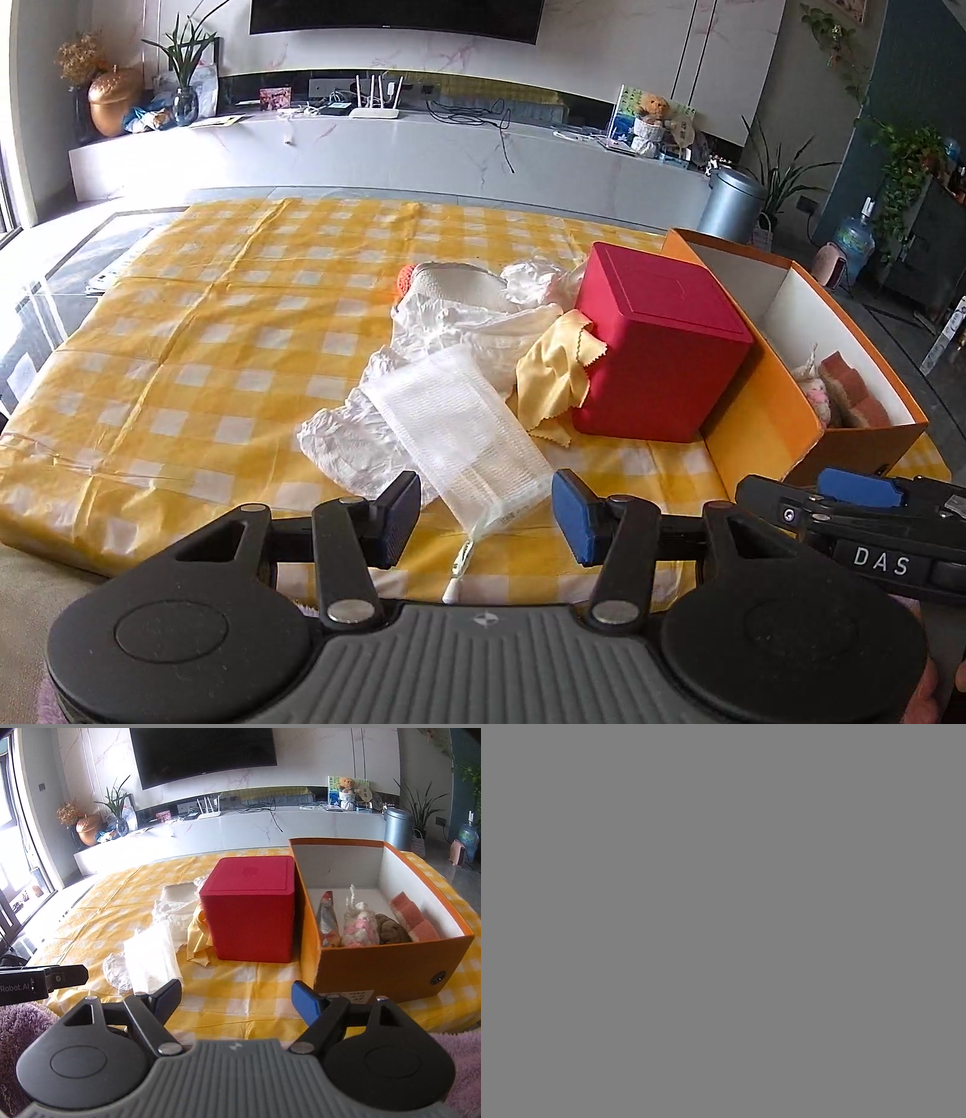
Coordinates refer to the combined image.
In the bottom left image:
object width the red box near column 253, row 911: 5 inches
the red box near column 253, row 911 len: 7 inches
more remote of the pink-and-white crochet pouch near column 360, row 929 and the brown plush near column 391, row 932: The brown plush
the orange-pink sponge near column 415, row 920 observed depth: 9 inches
